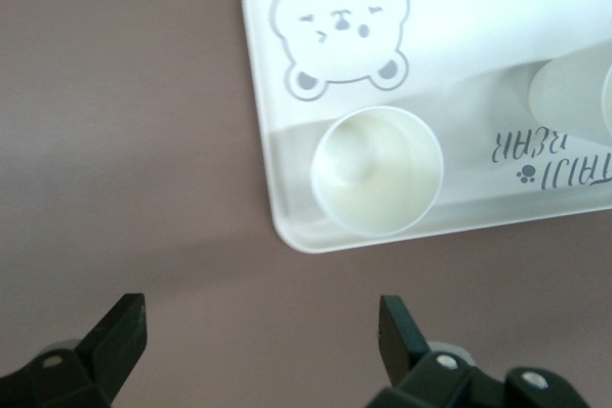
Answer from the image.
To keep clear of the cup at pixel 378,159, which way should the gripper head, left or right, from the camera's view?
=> left
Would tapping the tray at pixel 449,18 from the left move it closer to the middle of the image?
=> no
